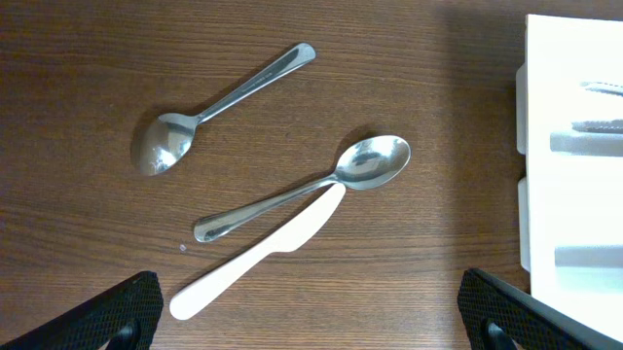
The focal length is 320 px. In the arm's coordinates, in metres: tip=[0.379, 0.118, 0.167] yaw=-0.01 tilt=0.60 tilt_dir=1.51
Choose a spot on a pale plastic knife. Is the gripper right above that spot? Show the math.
Pale plastic knife: pixel (286, 239)
Going straight down, the gripper lands at: (304, 243)
Gap right in the image ≈ -0.015 m
Gap up in the image ≈ 0.004 m
Image right, in the arm's axes = (cos(yaw), sin(yaw)) = (cos(-0.01), sin(-0.01)) = (1.000, -0.010)
Image up, in the arm's axes = (-sin(yaw), cos(yaw)) = (0.010, 1.000)
Move = gap right * image right + gap up * image up = -0.015 * (1.000, -0.010) + 0.004 * (0.010, 1.000) = (-0.015, 0.004) m
New position = tip + move = (0.379, 0.118) + (-0.015, 0.004) = (0.364, 0.122) m
Distance to move = sqrt((-0.015)^2 + 0.004^2) = 0.016 m
Lined up (within 0.02 m)? 0.016 < 0.02, so yes
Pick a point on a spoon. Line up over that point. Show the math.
Spoon: pixel (373, 160)
Going straight down, the gripper lands at: (304, 243)
Gap right in the image ≈ 0.059 m
Gap up in the image ≈ 0.073 m
Image right, in the arm's axes = (cos(yaw), sin(yaw)) = (cos(-0.01), sin(-0.01)) = (1.000, -0.010)
Image up, in the arm's axes = (-sin(yaw), cos(yaw)) = (0.010, 1.000)
Move = gap right * image right + gap up * image up = 0.059 * (1.000, -0.010) + 0.073 * (0.010, 1.000) = (0.060, 0.072) m
New position = tip + move = (0.379, 0.118) + (0.060, 0.072) = (0.439, 0.190) m
Distance to move = sqrt(0.060^2 + 0.072^2) = 0.094 m
Lined up before the move (within 0.02 m)? 0.094 >= 0.02, so no
